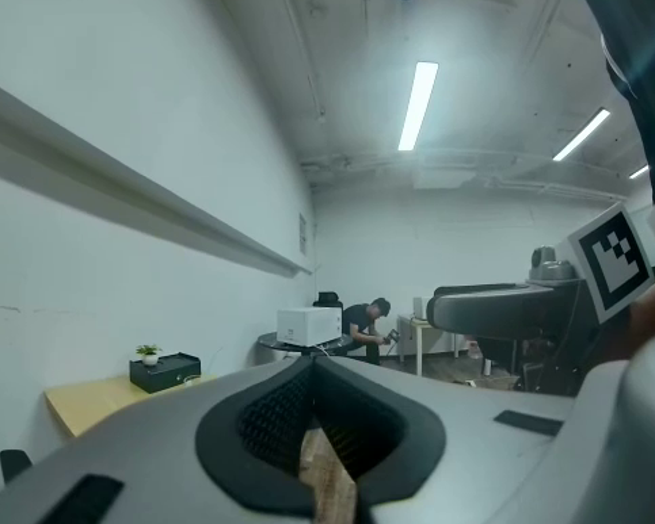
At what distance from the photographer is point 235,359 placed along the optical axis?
4.298ft

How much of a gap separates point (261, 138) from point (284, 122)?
2.707 feet

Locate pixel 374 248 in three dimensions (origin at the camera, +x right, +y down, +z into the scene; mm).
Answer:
(822, -234, 3509)

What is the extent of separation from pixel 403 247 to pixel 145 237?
3.49m

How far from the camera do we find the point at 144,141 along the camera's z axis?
0.51 meters

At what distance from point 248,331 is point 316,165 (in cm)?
254.7

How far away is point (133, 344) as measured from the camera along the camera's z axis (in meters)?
0.57

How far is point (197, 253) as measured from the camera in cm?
101.5

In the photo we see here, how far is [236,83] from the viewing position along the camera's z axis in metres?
1.09

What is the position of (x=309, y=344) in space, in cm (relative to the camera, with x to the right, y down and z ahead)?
(-11.0, 54.8, 128.7)

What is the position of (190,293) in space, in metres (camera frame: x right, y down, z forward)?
(-0.729, 0.169, 0.946)

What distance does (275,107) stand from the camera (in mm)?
1876

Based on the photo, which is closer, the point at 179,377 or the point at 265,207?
the point at 179,377

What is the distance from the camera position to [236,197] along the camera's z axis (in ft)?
3.87

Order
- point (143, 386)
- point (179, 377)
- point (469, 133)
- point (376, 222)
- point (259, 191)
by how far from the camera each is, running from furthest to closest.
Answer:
point (376, 222) > point (469, 133) > point (259, 191) > point (179, 377) > point (143, 386)

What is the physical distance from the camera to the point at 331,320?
153.1 cm

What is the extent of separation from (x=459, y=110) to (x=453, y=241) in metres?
2.15

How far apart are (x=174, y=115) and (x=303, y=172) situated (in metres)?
2.54

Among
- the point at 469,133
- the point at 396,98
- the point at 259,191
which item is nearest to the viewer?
the point at 259,191

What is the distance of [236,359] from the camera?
51.96 inches

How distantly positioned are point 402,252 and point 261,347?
8.964 ft

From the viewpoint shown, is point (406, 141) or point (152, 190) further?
point (406, 141)

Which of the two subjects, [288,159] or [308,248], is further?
[308,248]
